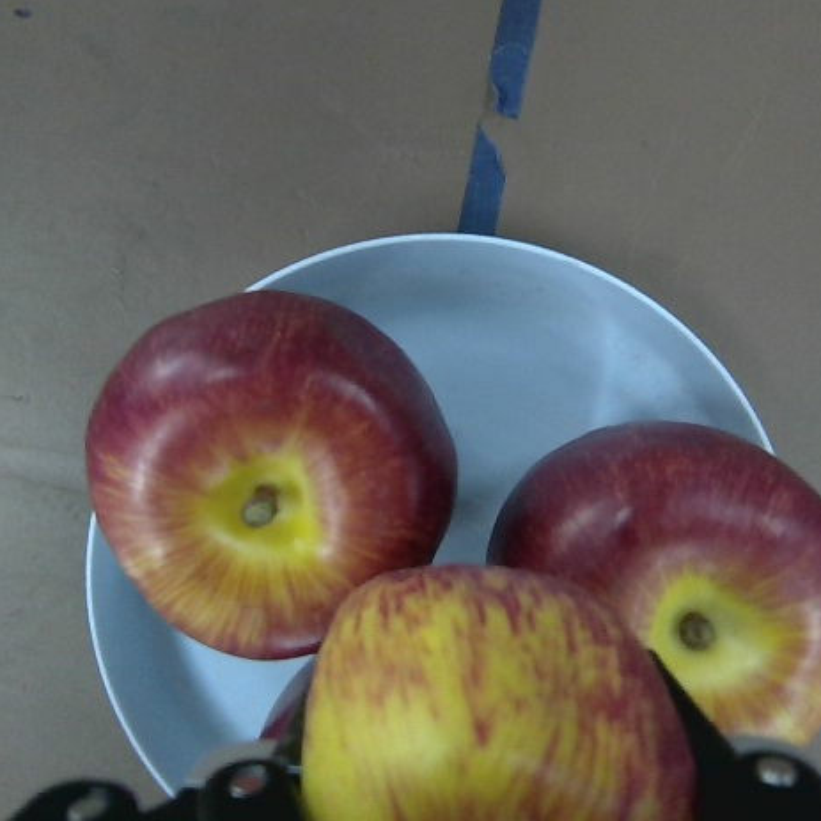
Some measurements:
> gripper pushed 5.1 cm where it points... still short of the plate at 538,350? Return JSON.
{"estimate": true}
> How big is the sideways gap from the hand to the apple at 273,461, and which way? [centimetres] Return JSON. Count right as positive.
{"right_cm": -4.1}
> Determine the lateral and vertical displacement of the end effector required to align it with the plate in the gripper's frame. [centimetres] Return JSON. Use signs: + is right and down.
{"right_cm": 1.7, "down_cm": -6.4}
> Up or down, and how much, to bring the fingers in line with the apple at 273,461 in the wrist camera picture? [centimetres] Return JSON. Count down as positive.
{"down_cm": -4.5}
